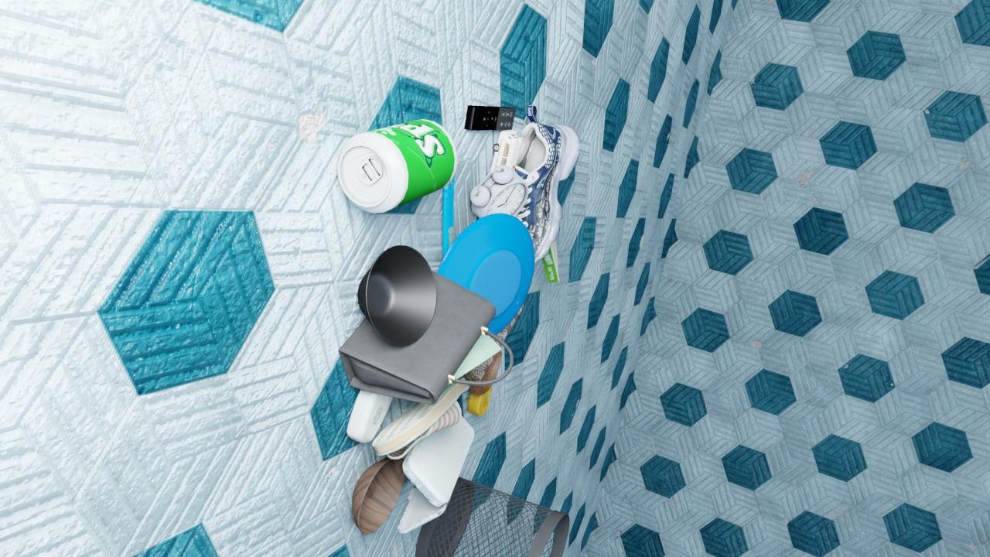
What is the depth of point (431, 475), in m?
1.081
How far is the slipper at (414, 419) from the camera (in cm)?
105.2
